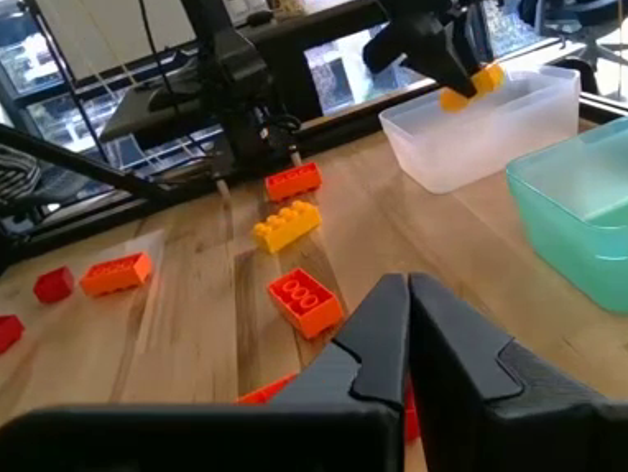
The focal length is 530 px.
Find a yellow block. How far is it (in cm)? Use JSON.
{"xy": [300, 219], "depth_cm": 53.7}
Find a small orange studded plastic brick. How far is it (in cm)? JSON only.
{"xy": [115, 275], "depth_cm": 53.7}
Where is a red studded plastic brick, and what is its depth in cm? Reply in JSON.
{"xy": [55, 285], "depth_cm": 56.2}
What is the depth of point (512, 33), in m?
3.51
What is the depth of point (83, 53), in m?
2.76
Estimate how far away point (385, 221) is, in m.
0.52
